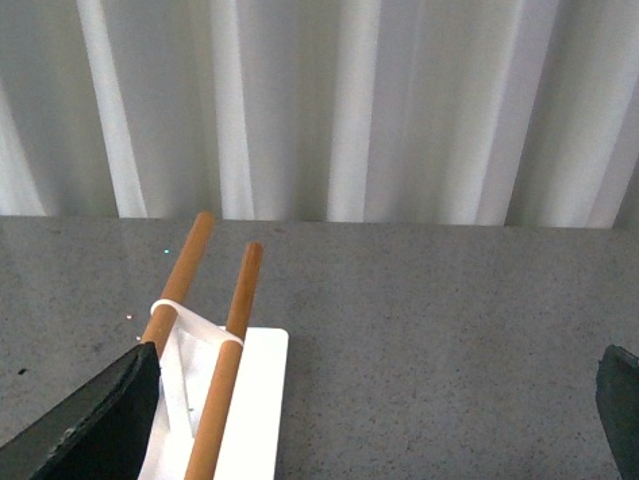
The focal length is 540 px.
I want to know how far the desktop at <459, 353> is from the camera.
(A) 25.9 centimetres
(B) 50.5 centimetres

(B)

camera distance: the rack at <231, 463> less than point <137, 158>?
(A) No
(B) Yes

(B)

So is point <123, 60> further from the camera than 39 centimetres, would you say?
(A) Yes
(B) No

(A)

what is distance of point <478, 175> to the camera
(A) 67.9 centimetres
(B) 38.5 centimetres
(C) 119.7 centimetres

(A)

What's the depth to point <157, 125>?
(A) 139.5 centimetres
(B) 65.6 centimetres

(B)

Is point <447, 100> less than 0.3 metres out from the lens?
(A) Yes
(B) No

(B)

